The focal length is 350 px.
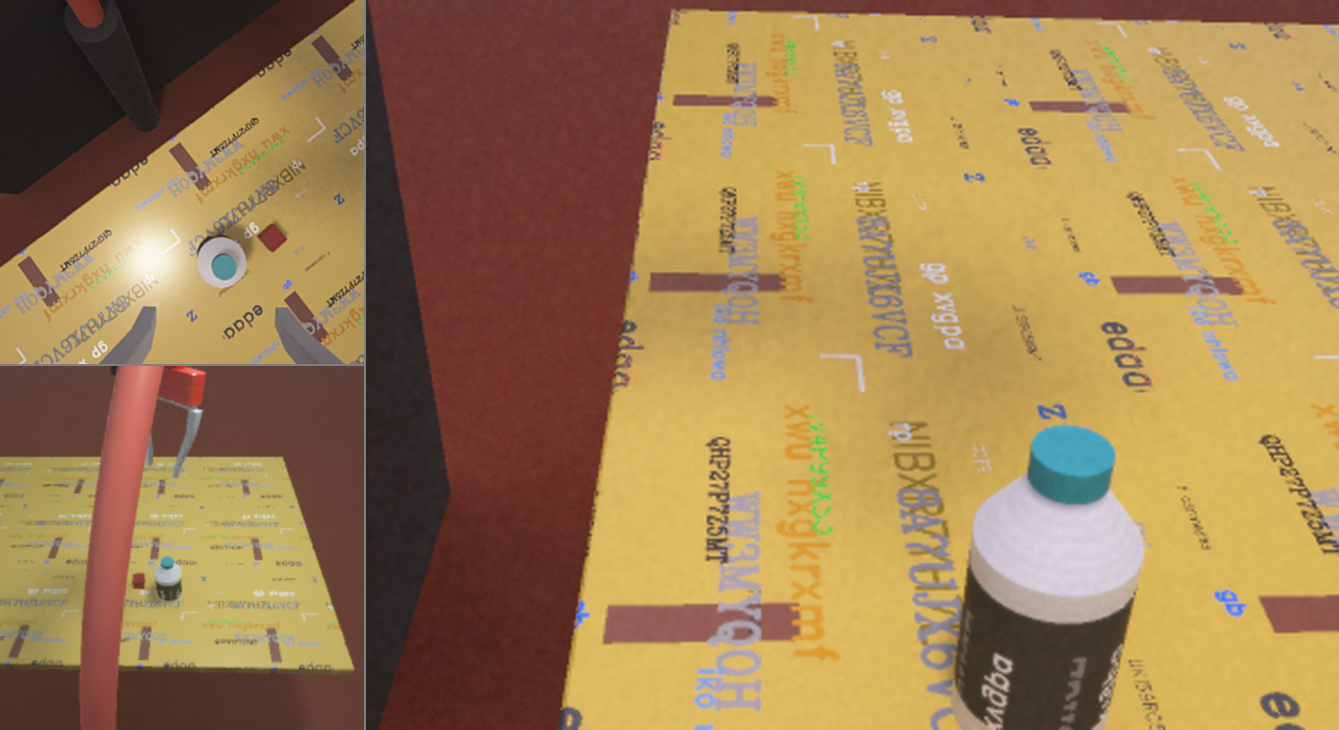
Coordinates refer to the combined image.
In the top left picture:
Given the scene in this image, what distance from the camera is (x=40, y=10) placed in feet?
1.861

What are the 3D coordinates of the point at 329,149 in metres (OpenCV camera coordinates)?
(0.238, -0.053, 0.552)

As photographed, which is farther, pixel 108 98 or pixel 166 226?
pixel 108 98

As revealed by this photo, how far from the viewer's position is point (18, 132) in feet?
2.779

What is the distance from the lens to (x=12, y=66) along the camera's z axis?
2.086 ft

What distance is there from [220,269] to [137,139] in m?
0.840

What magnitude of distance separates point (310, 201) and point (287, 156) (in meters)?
0.080

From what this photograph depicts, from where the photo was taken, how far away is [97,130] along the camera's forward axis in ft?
3.766

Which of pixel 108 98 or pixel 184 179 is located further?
pixel 108 98

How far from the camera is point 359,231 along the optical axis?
539mm

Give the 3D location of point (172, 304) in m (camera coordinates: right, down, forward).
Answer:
(-0.015, 0.190, 0.541)

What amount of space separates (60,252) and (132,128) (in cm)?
70.3

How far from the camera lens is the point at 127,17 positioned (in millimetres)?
728

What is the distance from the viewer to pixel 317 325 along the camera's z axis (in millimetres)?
529

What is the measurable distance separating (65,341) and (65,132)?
0.629m

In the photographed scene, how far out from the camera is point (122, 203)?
557 millimetres
